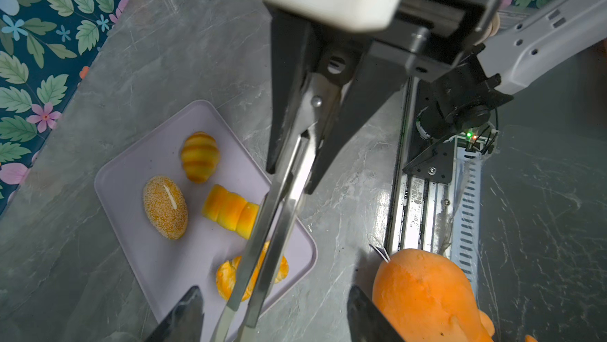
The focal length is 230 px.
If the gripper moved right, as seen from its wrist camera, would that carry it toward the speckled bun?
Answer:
no
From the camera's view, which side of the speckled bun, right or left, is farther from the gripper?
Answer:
left
